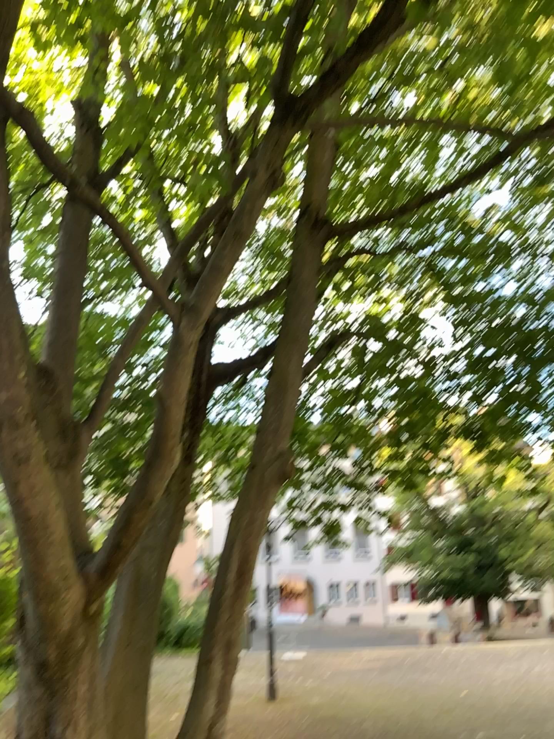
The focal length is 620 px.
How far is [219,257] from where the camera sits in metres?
2.78

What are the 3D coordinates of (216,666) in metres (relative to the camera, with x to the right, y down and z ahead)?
(-0.35, 1.78, 3.61)

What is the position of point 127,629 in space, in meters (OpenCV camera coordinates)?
(-0.84, 1.51, 3.48)

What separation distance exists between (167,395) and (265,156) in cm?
116

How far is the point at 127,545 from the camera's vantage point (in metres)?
3.09

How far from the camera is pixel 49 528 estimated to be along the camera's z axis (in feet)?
9.34

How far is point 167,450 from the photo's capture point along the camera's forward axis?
2871mm

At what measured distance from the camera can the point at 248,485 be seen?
3.78 meters

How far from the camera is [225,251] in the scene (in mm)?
2773

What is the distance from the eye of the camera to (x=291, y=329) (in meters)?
3.98

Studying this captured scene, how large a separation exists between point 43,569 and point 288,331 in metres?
1.97

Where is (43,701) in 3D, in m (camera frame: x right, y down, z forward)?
(-1.23, 1.79, 3.26)

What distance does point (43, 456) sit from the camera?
8.87 feet

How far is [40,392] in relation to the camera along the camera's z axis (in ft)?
8.91

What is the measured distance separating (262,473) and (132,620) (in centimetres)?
111
